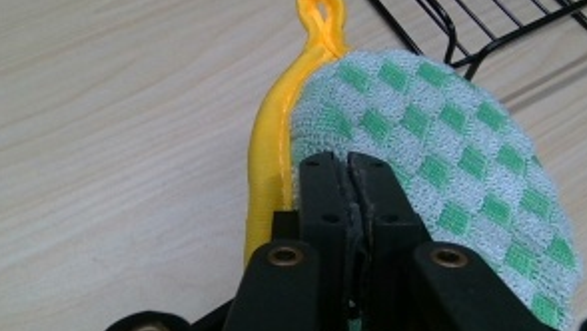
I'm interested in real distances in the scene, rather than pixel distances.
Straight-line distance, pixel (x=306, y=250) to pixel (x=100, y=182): eighteen centimetres.
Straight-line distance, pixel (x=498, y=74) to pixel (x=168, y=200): nineteen centimetres.
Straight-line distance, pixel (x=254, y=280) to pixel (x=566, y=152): twenty-two centimetres.
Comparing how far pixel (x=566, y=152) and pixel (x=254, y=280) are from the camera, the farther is pixel (x=566, y=152).
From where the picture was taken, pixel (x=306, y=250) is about seven centimetres away.
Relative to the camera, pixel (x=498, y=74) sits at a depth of twenty-five centimetres.
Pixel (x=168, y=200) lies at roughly twenty-two centimetres from the camera.
